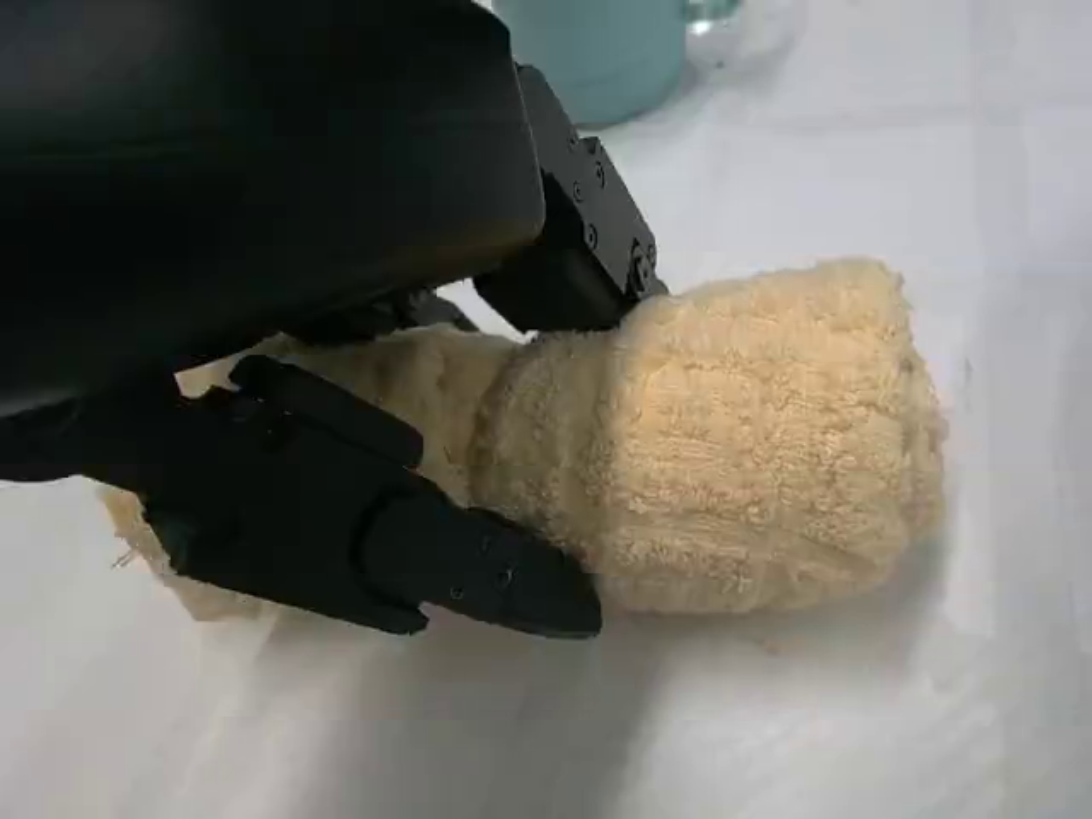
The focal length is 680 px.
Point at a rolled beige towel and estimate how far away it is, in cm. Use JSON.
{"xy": [751, 444], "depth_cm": 11.4}
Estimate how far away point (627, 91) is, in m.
0.276
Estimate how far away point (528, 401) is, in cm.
12.6
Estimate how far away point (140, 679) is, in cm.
18.2
